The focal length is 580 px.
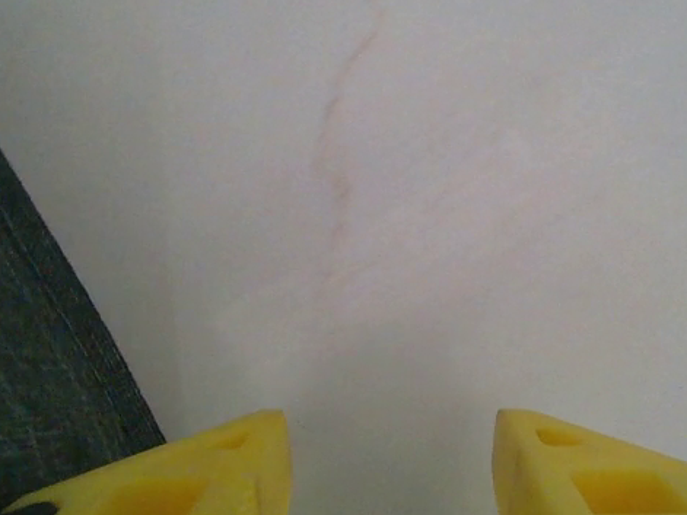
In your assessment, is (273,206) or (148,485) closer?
(148,485)

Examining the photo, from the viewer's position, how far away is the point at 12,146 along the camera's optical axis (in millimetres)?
133

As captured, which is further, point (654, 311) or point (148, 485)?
point (654, 311)

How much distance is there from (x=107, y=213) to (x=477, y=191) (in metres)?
0.08

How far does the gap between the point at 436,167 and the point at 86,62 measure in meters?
0.09

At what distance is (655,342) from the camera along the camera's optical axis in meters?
0.12

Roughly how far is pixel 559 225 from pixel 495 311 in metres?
0.02

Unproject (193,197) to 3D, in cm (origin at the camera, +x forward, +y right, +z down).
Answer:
(12.9, -3.3, -1.3)

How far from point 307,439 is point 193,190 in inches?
2.32

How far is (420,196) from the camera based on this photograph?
0.13 m

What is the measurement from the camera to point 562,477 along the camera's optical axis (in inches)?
2.68

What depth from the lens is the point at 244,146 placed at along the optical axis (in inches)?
5.14

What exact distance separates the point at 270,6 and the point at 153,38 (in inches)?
1.14

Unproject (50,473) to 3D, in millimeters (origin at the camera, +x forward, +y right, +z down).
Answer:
(94, -46, 34)

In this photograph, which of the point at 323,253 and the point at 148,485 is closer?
the point at 148,485

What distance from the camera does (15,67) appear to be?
137 mm

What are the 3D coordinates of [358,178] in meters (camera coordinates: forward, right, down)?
(0.128, 0.003, -0.018)

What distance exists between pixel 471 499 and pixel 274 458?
49 millimetres

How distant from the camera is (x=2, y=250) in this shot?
0.364ft

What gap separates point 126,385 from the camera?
119 millimetres

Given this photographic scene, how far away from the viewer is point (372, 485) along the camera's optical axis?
11.6 centimetres
